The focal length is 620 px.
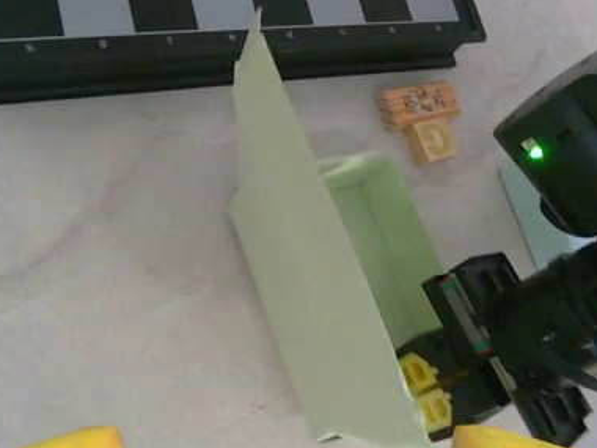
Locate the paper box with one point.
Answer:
(340, 321)

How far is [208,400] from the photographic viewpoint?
359 millimetres

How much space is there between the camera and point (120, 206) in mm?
372

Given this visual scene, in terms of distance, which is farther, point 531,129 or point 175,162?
point 175,162

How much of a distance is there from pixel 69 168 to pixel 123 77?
0.07 meters

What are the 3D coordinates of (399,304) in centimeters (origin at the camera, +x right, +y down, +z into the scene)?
(6.9, 5.4, 42.1)

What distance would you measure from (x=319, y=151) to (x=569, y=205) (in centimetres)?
20.7

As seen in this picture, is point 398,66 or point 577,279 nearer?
point 577,279

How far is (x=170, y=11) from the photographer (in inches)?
14.74

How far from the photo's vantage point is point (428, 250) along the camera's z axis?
0.41 m

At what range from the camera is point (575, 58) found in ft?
1.82

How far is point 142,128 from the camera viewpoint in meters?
0.39

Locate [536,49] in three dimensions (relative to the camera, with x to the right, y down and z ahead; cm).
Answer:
(20.7, -15.2, 54.0)

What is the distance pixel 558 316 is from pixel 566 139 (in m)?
0.09

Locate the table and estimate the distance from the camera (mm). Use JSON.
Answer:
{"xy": [27, 274], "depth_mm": 342}

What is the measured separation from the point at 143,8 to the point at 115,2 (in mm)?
17

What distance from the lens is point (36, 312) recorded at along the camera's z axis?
33.9 centimetres

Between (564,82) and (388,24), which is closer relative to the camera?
(564,82)

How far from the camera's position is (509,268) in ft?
1.15
